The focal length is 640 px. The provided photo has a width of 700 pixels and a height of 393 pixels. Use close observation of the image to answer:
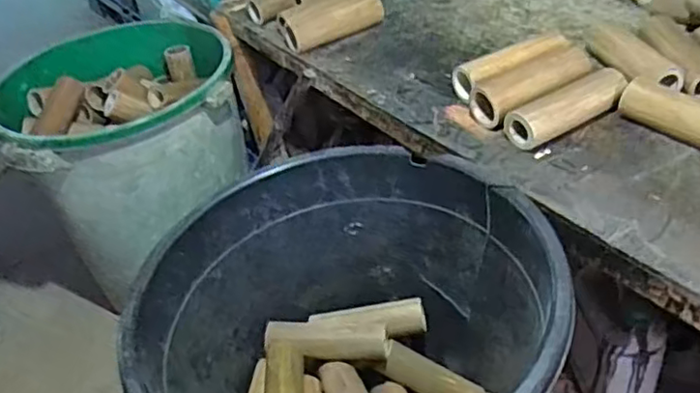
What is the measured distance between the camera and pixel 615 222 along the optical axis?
71.4cm

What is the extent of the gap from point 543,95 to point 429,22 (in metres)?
0.39

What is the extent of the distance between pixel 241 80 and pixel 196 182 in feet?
1.04

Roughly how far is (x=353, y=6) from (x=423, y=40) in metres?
0.15

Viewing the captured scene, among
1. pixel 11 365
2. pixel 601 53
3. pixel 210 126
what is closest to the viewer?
pixel 601 53

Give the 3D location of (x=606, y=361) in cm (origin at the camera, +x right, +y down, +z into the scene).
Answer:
(40.5, 26.1, 99.9)

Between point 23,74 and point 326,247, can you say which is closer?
point 326,247

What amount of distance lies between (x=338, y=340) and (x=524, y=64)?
1.566 feet

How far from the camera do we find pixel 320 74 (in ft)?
3.55

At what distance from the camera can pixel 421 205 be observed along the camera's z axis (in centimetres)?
90.4

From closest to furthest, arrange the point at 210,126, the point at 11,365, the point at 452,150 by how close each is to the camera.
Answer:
the point at 452,150, the point at 210,126, the point at 11,365

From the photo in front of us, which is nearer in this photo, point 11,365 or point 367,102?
point 367,102

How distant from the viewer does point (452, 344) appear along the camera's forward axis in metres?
1.03

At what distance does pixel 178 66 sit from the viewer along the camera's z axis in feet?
4.52

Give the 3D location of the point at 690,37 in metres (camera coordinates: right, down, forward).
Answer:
(0.513, -0.240, 0.943)

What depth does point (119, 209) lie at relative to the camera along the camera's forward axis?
116.9 centimetres

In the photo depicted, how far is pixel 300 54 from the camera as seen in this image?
3.677 feet

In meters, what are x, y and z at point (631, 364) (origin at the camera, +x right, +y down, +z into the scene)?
(0.438, 0.261, 0.983)

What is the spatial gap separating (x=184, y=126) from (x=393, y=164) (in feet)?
1.44

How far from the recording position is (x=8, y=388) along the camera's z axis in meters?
1.40

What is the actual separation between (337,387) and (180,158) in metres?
0.53

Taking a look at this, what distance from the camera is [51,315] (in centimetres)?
152.2

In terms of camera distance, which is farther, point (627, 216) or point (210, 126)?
point (210, 126)
